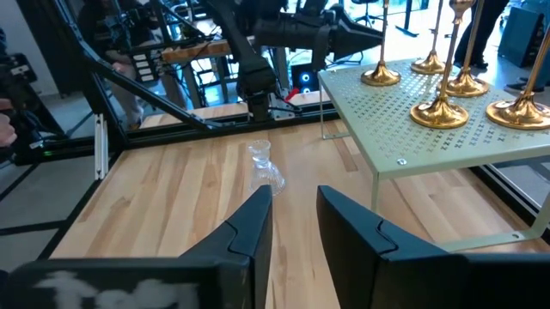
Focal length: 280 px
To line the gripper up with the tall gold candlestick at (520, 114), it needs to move 10.8 inches right.
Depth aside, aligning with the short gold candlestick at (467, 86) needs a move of 10.5 inches right and 0.2 inches up.
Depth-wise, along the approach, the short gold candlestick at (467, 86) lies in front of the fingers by 12.2 inches.
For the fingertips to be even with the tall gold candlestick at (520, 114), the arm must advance 8.6 inches.
